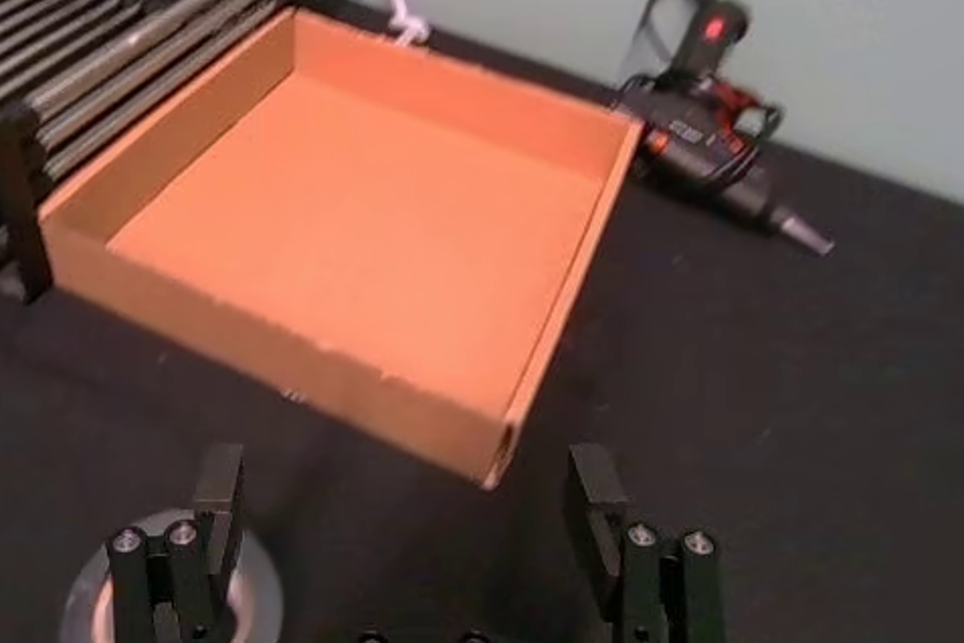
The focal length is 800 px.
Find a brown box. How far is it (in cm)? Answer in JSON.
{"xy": [354, 217], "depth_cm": 37.9}
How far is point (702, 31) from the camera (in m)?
0.418
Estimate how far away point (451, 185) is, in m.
0.404
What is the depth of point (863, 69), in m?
0.426
